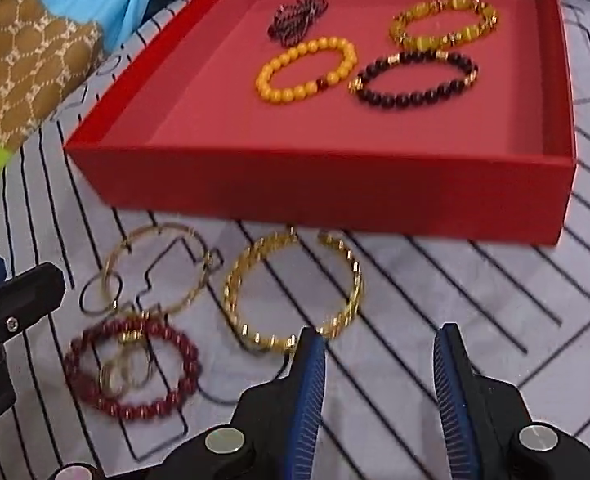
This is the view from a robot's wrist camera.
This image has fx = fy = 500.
Prompt: So how much further back is pixel (322,298) than pixel (382,477), then? I need it in centimeters.
Response: 4.9 centimeters

Prompt: Could you work out the distance between pixel (46,185) and pixel (382,477)? I need it in centimeters.
Response: 27.6 centimeters

Prompt: Pixel (46,185) and pixel (11,132): which is further from the camera?
Response: Pixel (11,132)

Prompt: Checking: how far is pixel (251,255) from my camera right now? I need it in centimeters.
Response: 23.0 centimeters

Prompt: Estimate depth: pixel (289,253). I need it in centimeters.
Response: 22.8 centimeters

Prompt: Has pixel (422,238) got more than 40 centimeters of space between it and the camera? True or false?
Response: False

